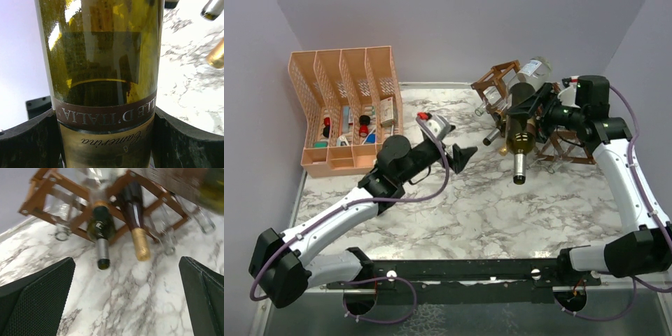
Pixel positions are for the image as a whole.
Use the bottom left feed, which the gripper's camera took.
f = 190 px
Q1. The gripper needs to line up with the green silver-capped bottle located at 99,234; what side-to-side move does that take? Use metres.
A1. 0.076 m left

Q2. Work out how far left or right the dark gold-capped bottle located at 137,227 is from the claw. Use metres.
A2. 0.013 m right

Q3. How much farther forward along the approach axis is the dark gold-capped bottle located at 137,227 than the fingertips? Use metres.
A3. 0.188 m

